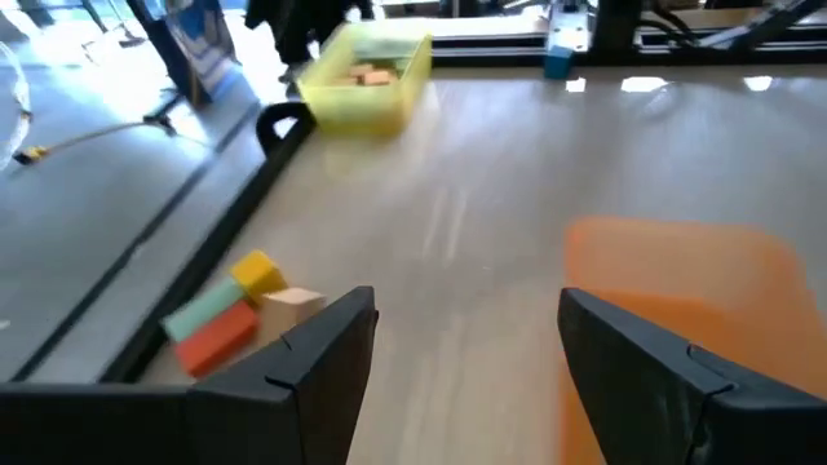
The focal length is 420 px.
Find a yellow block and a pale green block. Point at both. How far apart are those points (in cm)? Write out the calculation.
Yellow block: at (256, 273), depth ≈ 33.7 cm
Pale green block: at (208, 305), depth ≈ 34.0 cm
Gap across the image ≈ 4.9 cm
Depth gap = 34.0 - 33.7 = 0.3 cm
Distance = √(gap across the image² + depth gap²) = √(4.9² + 0.3²) = 4.9 cm
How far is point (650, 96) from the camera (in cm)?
48.1
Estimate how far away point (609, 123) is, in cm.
45.8
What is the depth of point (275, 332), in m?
0.32
